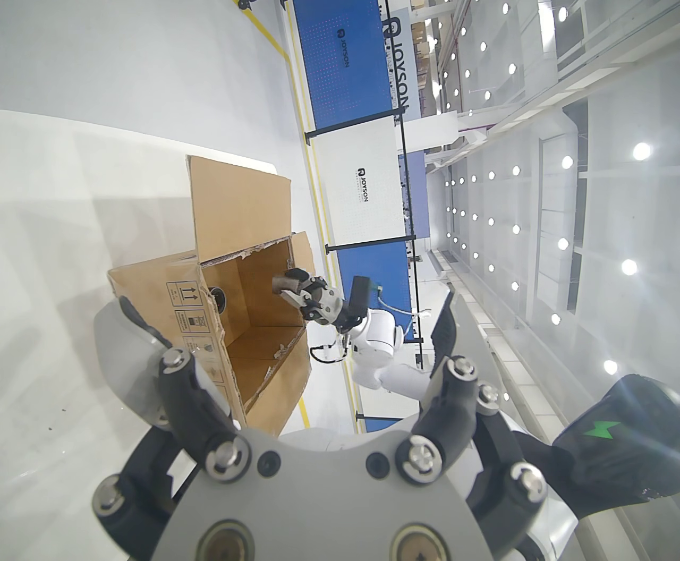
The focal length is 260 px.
Is the surface at (443, 275) or the surface at (75, 524) the nearer one? surface at (75, 524)
200mm: is the surface at (192, 268) farther than that from the camera? yes
What's the range from the camera to the surface at (161, 96), in mm? A rough figure will do. Number only. 1194
How far does the surface at (213, 240) lie from the point of view of this shot, in mm? A rough figure will do. Number only. 316
